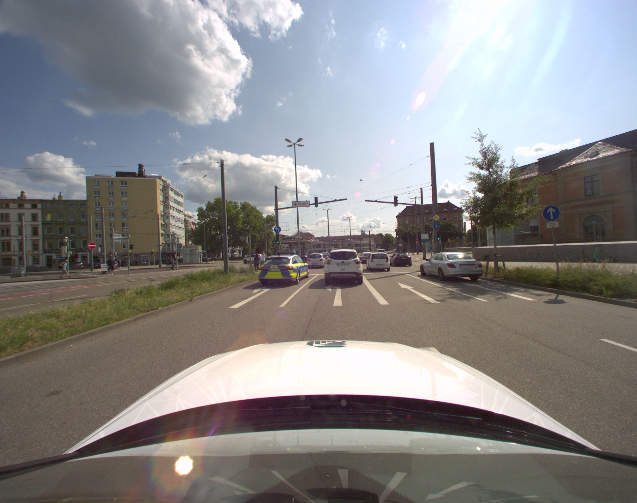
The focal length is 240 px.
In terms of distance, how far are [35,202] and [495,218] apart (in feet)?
298

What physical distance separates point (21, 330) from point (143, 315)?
2.10 metres

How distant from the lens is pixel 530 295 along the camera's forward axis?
25.6 ft

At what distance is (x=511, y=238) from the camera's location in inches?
1141

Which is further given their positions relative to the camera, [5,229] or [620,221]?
[5,229]

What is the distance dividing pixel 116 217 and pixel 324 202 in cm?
6690

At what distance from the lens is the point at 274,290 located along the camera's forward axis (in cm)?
1005

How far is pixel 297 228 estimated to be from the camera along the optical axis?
2774cm

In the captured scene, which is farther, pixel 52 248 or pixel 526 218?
pixel 52 248

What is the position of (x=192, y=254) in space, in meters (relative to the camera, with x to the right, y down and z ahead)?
(-29.85, 0.88, 54.52)

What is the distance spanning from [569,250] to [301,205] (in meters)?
20.8

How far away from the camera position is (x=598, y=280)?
731 cm

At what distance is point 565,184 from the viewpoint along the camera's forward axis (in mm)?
30690

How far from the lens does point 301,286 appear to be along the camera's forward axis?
10.7 meters

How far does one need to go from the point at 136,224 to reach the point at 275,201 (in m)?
61.1

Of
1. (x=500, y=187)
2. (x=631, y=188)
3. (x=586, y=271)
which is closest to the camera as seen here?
(x=586, y=271)

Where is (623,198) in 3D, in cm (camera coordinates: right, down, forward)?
(3332, -569, 2643)

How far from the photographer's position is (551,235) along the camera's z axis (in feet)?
107

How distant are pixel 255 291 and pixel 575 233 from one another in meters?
40.3

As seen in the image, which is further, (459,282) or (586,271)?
(459,282)

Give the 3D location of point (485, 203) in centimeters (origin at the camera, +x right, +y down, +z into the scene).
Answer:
(847, -242, 1245)

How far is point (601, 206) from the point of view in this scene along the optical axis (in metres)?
27.8

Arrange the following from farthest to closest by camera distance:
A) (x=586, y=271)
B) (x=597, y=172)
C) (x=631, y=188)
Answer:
(x=597, y=172), (x=631, y=188), (x=586, y=271)
